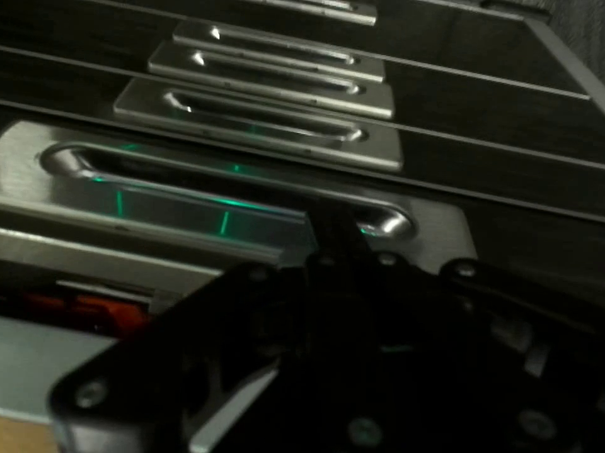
<question>Depth reading at the point at column 532, row 420? Tell me briefly.</question>
<answer>The point at column 532, row 420 sits about 7.1 cm away.</answer>
<question>I'd like the distance from the camera to the point at column 73, row 394. Tell me briefly.</question>
<answer>It's about 7.6 cm away.</answer>
<question>depth from camera for the point at column 426, row 292
Tell me briefly.</question>
<answer>Looks like 10.7 cm.</answer>
<question>What's the distance between the point at column 527, row 322 and the point at column 379, row 433? Tell me briefly.</question>
<answer>6.1 cm or so.</answer>
<question>How far does the point at column 484, row 284 lie from the point of view of this shot? Tell me briefly.</question>
<answer>It's 11.7 cm away.</answer>
<question>Judging by depth only, is the point at column 379, row 433 nearer to the viewer than the point at column 527, row 322? True or false?</question>
<answer>True</answer>
<question>depth of the point at column 467, row 273
Tell me briefly.</question>
<answer>Looks like 12.1 cm.</answer>
<question>If you measured straight from the point at column 532, row 420 to the point at column 73, row 394 with a ruler, what would you get? Tell me briefly.</question>
<answer>approx 7.3 cm</answer>
